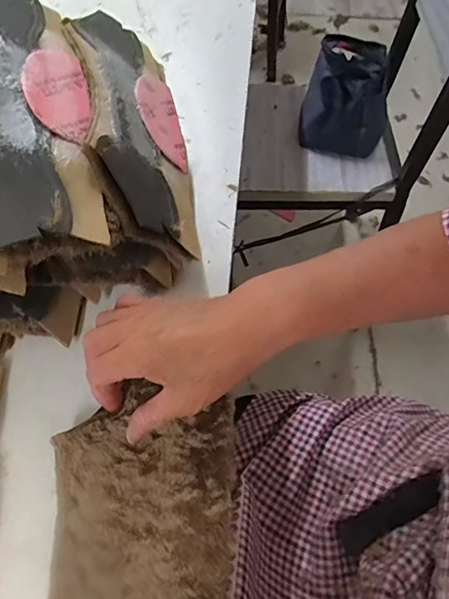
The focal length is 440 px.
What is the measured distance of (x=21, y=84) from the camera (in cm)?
38.7

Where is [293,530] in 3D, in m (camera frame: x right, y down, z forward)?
(0.077, 0.257, 0.487)

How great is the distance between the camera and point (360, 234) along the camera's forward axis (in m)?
1.350

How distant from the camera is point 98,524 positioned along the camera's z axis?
0.949 ft

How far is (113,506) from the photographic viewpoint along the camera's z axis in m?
0.295

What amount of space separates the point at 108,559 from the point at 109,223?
0.240 metres

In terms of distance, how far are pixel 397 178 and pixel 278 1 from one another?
1030 mm

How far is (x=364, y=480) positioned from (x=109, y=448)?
28.0 cm

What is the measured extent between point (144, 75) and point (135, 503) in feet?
1.450

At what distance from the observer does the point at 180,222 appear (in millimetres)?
404

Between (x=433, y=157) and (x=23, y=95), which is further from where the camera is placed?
(x=433, y=157)

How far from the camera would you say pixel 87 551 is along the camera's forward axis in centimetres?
28.2

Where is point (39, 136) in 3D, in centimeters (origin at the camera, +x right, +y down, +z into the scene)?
(-15.3, -13.5, 36.4)

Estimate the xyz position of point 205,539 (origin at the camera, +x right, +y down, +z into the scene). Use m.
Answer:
(-0.012, 0.156, 0.286)

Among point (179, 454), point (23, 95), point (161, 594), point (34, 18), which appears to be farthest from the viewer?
point (34, 18)

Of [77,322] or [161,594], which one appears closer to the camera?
[161,594]

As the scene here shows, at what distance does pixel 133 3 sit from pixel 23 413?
26.46 inches

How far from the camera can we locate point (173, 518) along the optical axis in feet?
0.960

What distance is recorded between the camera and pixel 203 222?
17.83 inches

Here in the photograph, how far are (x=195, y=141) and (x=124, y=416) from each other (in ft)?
1.099

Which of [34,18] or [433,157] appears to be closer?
[34,18]

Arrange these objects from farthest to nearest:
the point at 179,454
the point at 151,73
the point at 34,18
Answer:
the point at 151,73
the point at 34,18
the point at 179,454

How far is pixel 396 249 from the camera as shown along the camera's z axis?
0.318 metres
